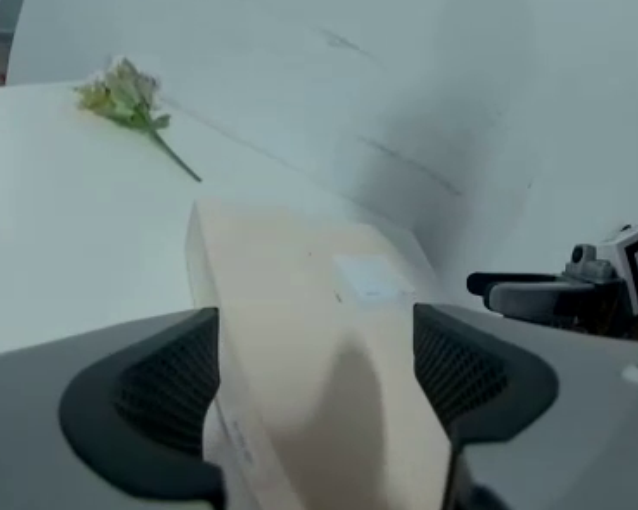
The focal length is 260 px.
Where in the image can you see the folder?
(317,439)

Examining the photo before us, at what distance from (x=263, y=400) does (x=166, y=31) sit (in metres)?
0.676

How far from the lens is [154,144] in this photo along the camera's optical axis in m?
0.337

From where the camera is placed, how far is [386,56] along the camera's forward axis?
0.406 meters

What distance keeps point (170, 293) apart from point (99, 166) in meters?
0.191

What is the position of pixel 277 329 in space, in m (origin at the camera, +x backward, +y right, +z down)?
(-0.153, -0.024, 0.043)

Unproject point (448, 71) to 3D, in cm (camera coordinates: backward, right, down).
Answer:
(-41.2, 27.3, -36.6)

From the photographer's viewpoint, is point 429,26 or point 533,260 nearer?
point 429,26

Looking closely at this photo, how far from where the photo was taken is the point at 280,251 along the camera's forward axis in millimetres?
207

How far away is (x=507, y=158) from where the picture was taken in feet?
1.648

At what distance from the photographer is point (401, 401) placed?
6.12 inches

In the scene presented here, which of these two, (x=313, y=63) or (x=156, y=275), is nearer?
(x=156, y=275)

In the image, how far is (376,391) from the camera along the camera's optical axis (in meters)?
0.154

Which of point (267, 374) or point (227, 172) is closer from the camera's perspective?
point (267, 374)

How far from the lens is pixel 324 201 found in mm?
507

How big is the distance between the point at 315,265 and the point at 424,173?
17.46 inches

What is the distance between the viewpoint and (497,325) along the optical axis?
6.3cm

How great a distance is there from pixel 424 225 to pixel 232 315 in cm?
56.7
